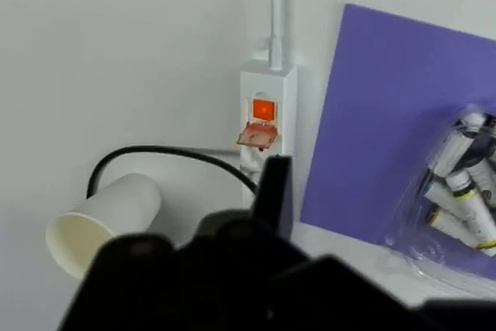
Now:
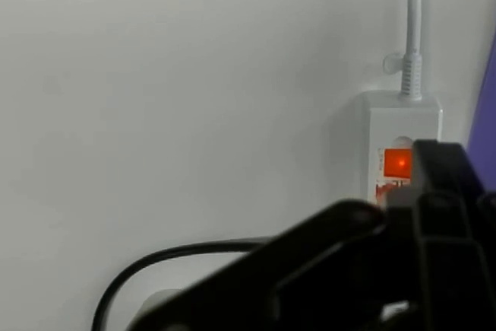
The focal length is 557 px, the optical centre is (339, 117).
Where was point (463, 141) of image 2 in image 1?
[320, 102]
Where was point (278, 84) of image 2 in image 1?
[198, 47]
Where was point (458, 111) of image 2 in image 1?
[316, 79]
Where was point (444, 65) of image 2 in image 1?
[305, 47]
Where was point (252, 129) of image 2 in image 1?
[183, 75]
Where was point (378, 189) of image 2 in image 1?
[248, 125]
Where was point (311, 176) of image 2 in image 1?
[221, 111]
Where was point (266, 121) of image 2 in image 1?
[191, 70]
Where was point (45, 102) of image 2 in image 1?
[60, 40]
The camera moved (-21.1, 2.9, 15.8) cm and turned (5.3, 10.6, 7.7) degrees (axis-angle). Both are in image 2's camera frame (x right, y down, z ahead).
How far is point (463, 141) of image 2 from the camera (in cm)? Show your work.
Match in image 1: (320, 102)
Lens distortion: small
Without the rotation = (320, 102) rotated by (-5.3, -10.6, -7.7) degrees = (217, 164)
Parallax in x = 217 - 463 = -246 px
Pixels from centre = 217 - 339 = -122 px
Depth = (focal length * move right - pixels from centre * move ahead) / parallax = (557 * (-21.1) - (-122) * 15.8) / (-246) = (-11752.7 - (-1927.6)) / (-246) = -9825.1 / (-246) = 39.9 cm
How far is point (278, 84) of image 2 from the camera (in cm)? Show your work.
Match in image 1: (198, 47)
Lens distortion: small
Without the rotation = (198, 47) rotated by (-5.3, -10.6, -7.7) degrees = (78, 124)
Parallax in x = 78 - 278 = -200 px
Pixels from centre = 78 - 339 = -261 px
Depth = (focal length * move right - pixels from centre * move ahead) / parallax = (557 * (-21.1) - (-261) * 15.8) / (-200) = (-11752.7 - (-4123.8)) / (-200) = -7628.9 / (-200) = 38.1 cm
